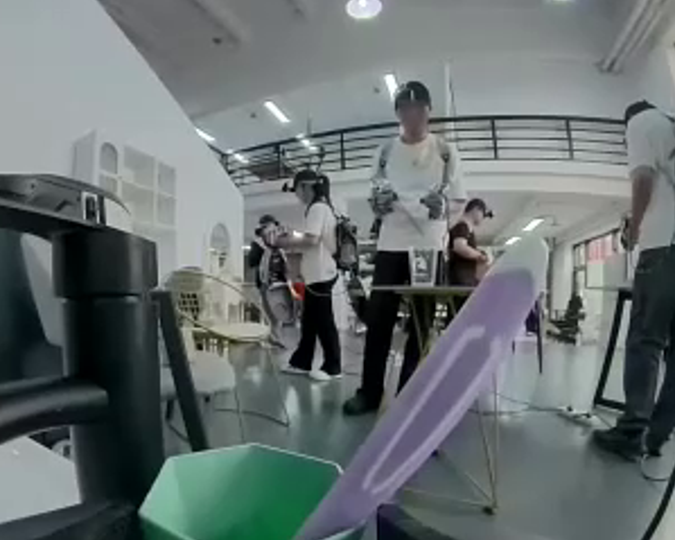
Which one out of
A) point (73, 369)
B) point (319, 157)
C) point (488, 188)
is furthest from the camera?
point (319, 157)

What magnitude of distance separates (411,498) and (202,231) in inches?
139.31

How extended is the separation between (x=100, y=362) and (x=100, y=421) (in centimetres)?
2.3

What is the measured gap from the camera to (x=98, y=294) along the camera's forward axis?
104 millimetres

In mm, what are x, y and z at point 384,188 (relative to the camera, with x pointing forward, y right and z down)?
(1694, 231, -390)

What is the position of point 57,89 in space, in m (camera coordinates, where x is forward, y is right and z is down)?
(1.991, -2.005, -1.527)

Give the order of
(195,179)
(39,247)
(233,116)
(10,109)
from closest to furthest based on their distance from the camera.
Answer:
(39,247) < (10,109) < (195,179) < (233,116)

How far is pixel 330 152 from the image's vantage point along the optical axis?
6300 mm

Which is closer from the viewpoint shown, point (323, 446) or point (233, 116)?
point (323, 446)

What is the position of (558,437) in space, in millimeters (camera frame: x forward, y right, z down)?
(1421, 1091, 722)

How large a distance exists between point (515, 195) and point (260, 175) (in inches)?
179.88

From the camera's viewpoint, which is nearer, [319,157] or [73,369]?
[73,369]

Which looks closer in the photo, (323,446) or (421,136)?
(323,446)

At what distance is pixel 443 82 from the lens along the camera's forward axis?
631.2 cm

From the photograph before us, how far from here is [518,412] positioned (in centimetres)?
177.5

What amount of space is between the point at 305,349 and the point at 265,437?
1.226m

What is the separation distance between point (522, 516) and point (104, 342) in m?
1.200

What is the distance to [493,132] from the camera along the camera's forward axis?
5389 mm

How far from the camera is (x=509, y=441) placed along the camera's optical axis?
138.0 cm

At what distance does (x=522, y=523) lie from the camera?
0.799 m

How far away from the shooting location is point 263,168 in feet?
22.377

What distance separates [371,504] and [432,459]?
134.7 centimetres

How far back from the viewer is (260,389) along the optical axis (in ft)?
6.698
